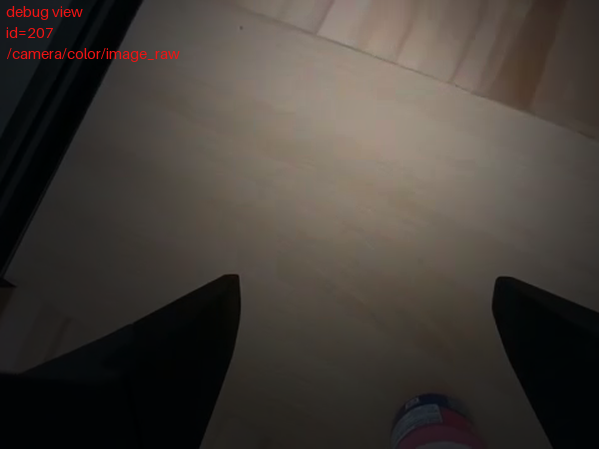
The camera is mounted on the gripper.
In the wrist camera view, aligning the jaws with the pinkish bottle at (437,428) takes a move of 2.4 cm to the right and 5.7 cm down.
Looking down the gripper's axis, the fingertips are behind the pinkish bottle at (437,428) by 1.0 cm.
